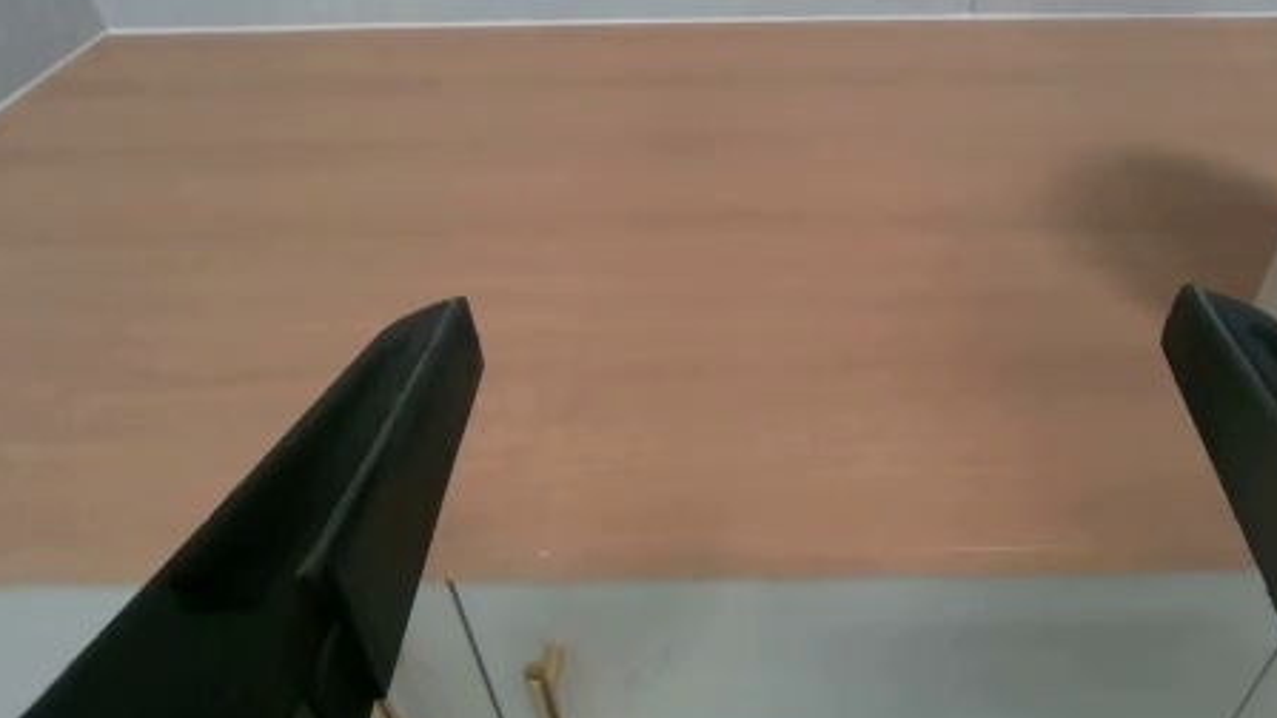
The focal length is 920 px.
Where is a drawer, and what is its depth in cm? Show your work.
Location: (790, 708)
Edges: (501, 713), (1237, 704)
Apparent size = √((1237 - 501)² + (713 - 704)²) = 736 px
True size ≈ 37.3 cm
Distance from the camera = focal length · true size / apparent size = 920 · 37.3 / 736 = 46.6 cm
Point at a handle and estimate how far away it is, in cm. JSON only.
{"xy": [548, 668], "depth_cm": 41.2}
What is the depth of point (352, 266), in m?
0.516
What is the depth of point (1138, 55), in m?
0.751
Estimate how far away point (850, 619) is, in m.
0.394
